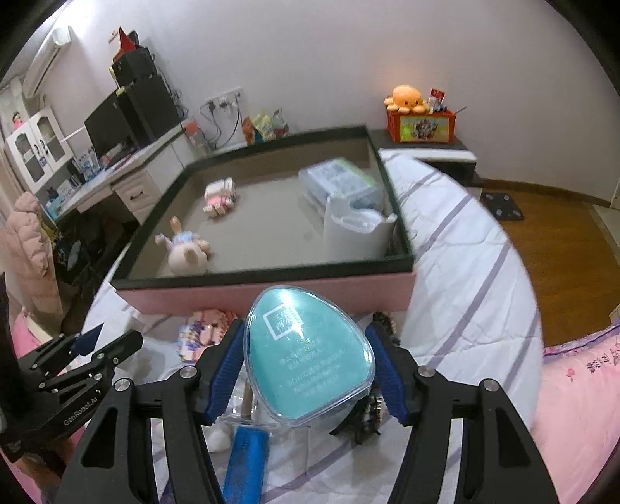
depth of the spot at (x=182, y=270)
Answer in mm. 203
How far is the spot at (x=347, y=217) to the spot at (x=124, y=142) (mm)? 1793
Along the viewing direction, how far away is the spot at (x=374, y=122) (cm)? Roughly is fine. 109
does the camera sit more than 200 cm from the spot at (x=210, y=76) No.
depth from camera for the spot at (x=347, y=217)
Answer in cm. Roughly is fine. 17
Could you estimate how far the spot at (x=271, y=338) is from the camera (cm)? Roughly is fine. 10
